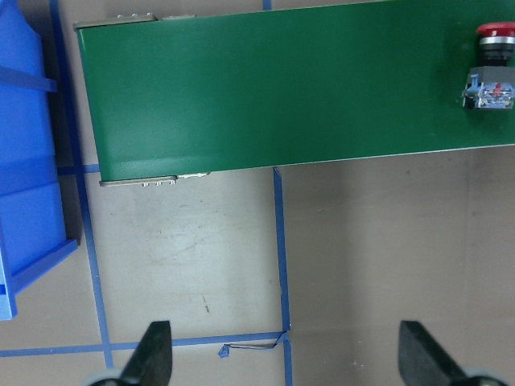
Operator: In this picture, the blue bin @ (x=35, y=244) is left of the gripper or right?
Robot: Left
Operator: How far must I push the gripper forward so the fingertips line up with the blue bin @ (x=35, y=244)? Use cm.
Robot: 23 centimetres
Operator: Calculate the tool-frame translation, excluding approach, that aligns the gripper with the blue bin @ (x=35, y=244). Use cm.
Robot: Left by 25 centimetres / down by 2 centimetres
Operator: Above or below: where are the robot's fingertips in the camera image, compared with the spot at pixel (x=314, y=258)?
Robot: Below
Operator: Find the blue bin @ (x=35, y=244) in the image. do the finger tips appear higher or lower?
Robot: Lower
